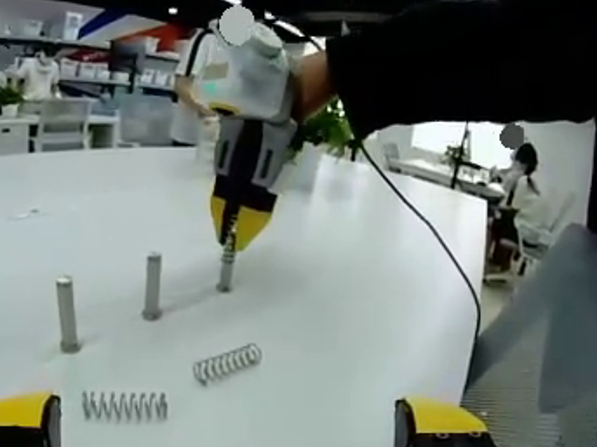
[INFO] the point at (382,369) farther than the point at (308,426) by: 76 millimeters
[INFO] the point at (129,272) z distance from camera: 360 millimeters
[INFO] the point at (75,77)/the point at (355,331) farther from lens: The point at (75,77)
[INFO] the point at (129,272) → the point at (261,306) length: 146 millimeters
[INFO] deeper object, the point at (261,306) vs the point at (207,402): The point at (261,306)
